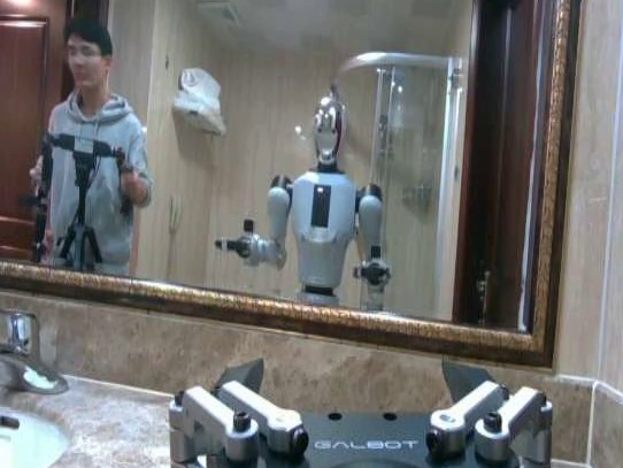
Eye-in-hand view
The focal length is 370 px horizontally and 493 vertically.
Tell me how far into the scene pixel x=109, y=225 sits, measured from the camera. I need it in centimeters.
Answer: 151.9cm
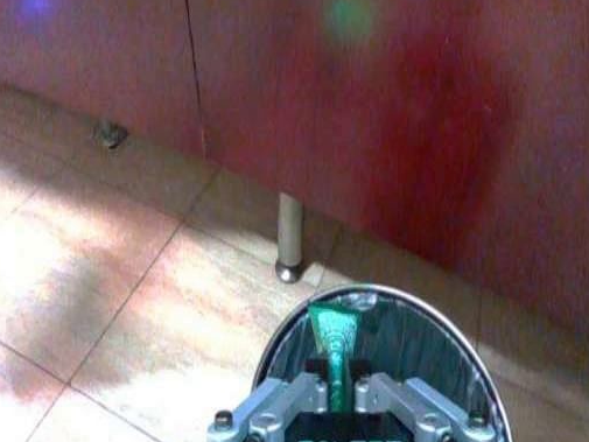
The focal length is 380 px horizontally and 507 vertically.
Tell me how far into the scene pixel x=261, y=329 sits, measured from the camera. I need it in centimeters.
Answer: 66.0cm
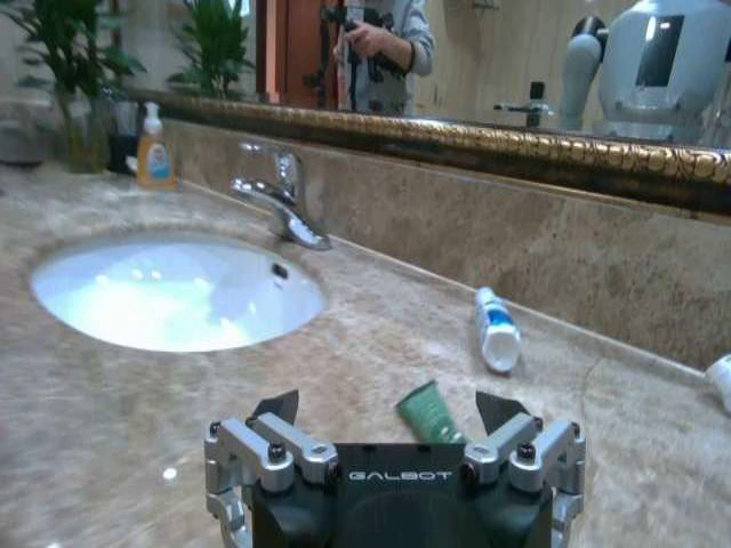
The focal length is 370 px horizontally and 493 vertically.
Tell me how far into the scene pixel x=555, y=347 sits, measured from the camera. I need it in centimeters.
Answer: 42.6cm
